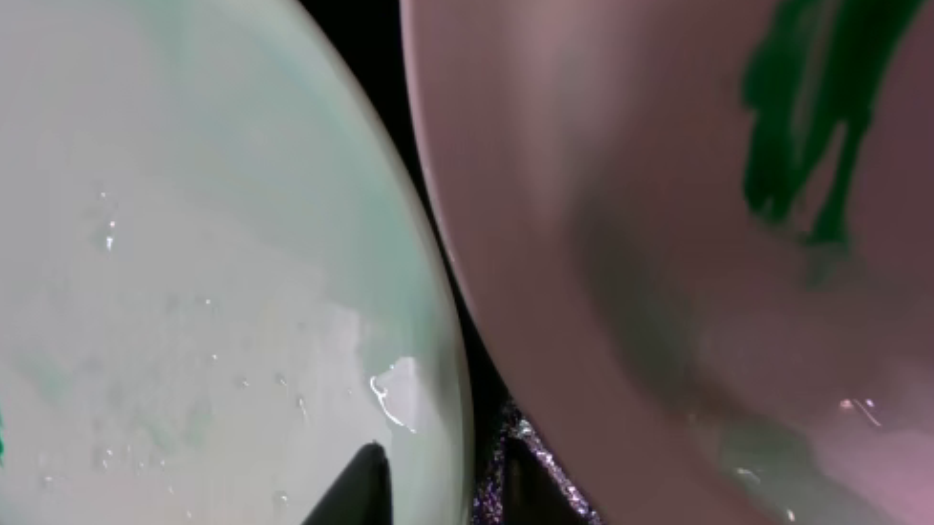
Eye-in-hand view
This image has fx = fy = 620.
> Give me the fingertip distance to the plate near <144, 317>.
6.8 centimeters.
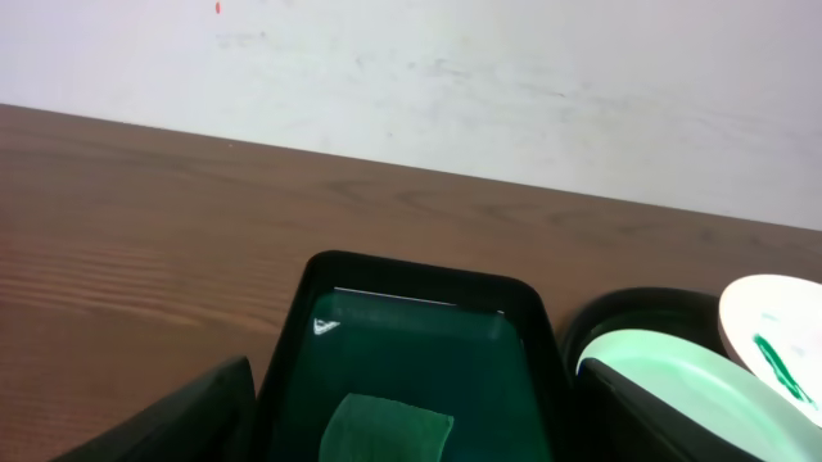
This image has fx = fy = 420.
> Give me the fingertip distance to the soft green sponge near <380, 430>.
15.0 centimeters.
